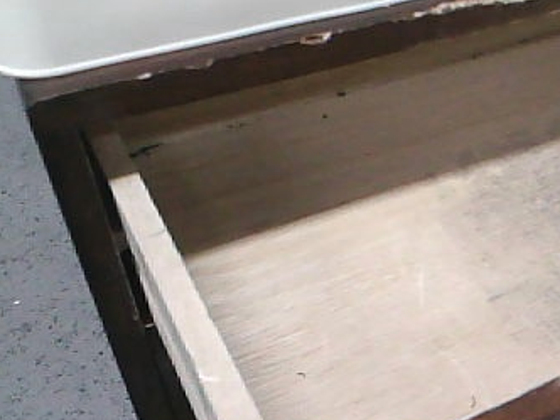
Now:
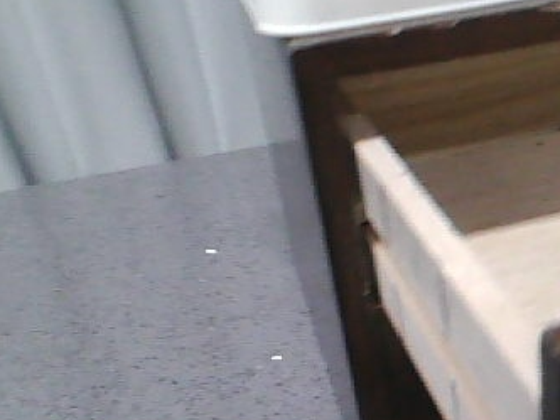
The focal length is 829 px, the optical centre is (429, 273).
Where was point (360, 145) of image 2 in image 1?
[116, 185]
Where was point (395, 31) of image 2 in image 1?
[146, 74]
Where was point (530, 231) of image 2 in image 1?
[303, 234]
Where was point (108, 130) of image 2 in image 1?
out of view
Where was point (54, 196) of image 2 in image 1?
out of view
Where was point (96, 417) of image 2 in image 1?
out of view
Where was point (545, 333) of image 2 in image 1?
out of view
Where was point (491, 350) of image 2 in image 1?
out of view
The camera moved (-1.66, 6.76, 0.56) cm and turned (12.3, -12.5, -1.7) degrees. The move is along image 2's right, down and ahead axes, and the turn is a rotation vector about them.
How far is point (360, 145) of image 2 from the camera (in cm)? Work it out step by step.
Match in image 1: (116, 185)
Lens distortion: small
With the camera's turn undone = (116, 185) rotated by (-12.3, 12.5, 1.7) degrees = (310, 358)
Parallax in y = 358 - 145 = 213 px
Pixels from centre = 358 - 273 = 85 px
Depth = (focal length · move down - pixels from centre · move ahead) / parallax = (829 · 6.76 - 85 · 0.56) / 213 = (5604.04 - 47.6) / 213 = 5556.44 / 213 = 26.1 cm
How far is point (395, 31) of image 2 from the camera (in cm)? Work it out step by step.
Match in image 1: (146, 74)
Lens distortion: small
With the camera's turn undone = (146, 74) rotated by (-12.3, 12.5, 1.7) degrees = (345, 256)
Parallax in y = 256 - 31 = 225 px
Pixels from centre = 256 - 273 = -17 px
Depth = (focal length · move down - pixels from centre · move ahead) / parallax = (829 · 6.76 - (-17) · 0.56) / 225 = (5604.04 - (-9.52)) / 225 = 5613.56 / 225 = 24.9 cm
